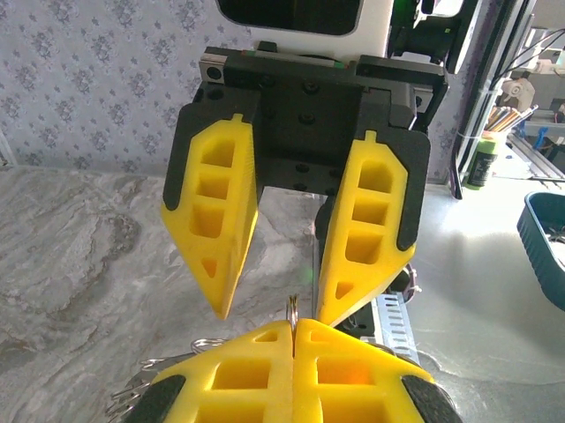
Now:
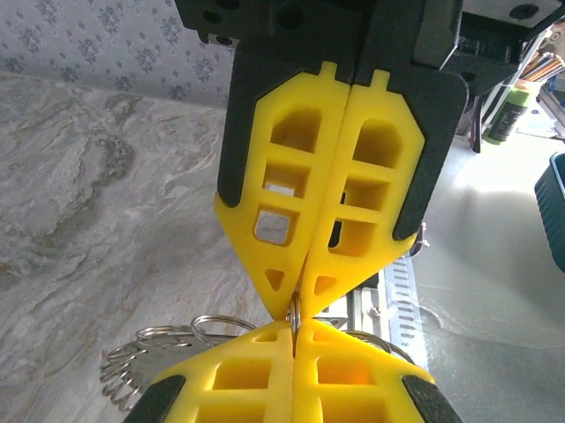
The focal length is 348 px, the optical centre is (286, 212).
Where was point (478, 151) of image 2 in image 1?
[459, 197]
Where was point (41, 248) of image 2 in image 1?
[55, 323]
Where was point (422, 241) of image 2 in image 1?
[414, 287]
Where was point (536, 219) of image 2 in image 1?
[522, 257]
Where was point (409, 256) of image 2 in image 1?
[402, 303]
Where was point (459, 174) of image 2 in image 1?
[444, 222]
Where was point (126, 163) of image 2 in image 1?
[133, 237]
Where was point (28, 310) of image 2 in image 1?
[42, 384]
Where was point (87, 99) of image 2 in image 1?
[98, 183]
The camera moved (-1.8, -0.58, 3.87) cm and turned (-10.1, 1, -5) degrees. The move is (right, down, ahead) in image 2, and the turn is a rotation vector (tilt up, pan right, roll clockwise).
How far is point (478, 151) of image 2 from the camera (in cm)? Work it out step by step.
In image 1: (459, 197)
Lens distortion: small
With the camera's turn undone = (459, 197) rotated by (10.1, -1, 5) degrees = (458, 150)
Shift in x = 458 - 478 = -20 px
Pixels from centre = 458 - 286 = 172 px
Depth = (focal length · move right - pixels from centre · move ahead) / shift = (348 · (-1.8) - 172 · 3.87) / (-20) = (-626.4 - 665.64) / (-20) = -1292.04 / (-20) = 64.6 cm
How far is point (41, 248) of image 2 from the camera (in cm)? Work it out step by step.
In image 1: (55, 323)
Lens distortion: small
With the camera's turn undone = (55, 323) rotated by (10.1, -1, 5) degrees = (48, 239)
Shift in y = 239 - 248 = -9 px, too small to triangulate
Estimated depth ≈ 40.1 cm
